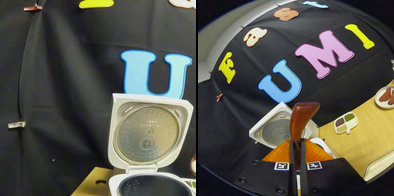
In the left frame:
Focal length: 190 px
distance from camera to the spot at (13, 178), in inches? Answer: Roughly 33.1 in from the viewpoint.
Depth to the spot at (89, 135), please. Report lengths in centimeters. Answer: Depth: 93.3 cm.
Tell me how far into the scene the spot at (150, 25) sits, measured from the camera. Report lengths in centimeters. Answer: Its depth is about 85.3 cm.
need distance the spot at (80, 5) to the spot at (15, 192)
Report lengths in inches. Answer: Just about 46.6 in.
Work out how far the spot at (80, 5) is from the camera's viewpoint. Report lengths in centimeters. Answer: That's 91.9 cm.
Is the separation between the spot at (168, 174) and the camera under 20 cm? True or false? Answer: False.
